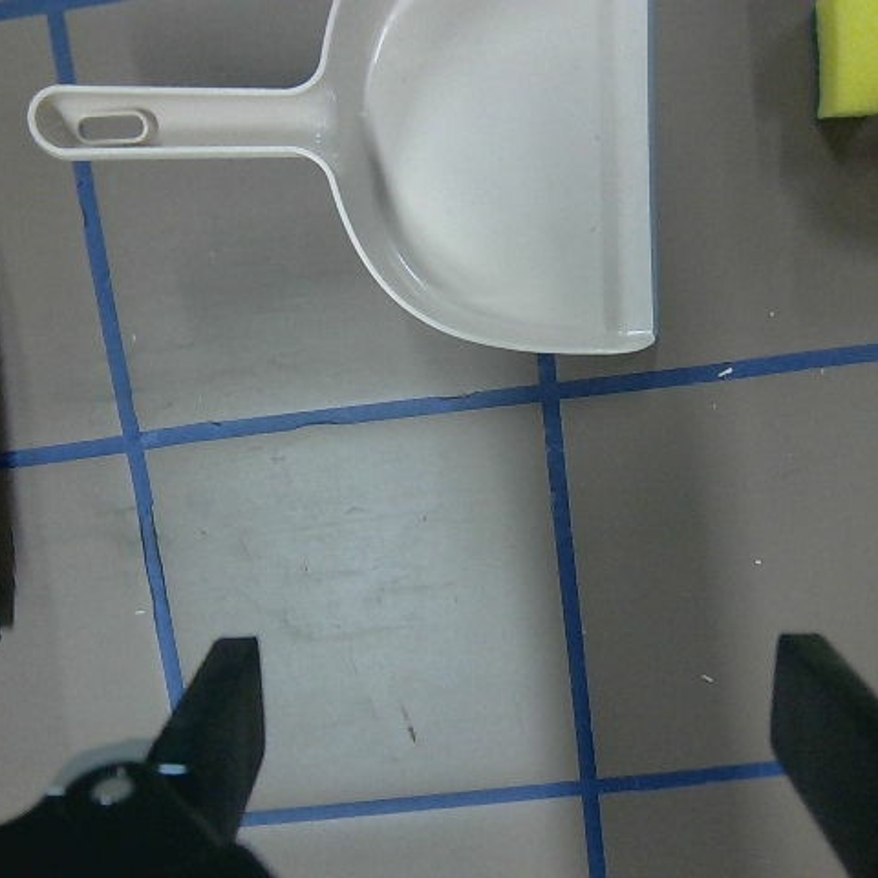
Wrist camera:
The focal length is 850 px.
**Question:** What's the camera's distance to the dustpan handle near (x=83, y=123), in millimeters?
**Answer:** The depth is 388 mm.

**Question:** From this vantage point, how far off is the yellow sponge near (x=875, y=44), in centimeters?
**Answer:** About 42.1 cm from the camera.

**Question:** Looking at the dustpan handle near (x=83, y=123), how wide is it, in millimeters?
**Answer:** Maybe 31 mm.

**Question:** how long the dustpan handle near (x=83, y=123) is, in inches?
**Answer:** That's around 5.2 in.

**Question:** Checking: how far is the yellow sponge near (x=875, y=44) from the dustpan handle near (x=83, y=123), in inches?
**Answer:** My estimate is 15.0 in.

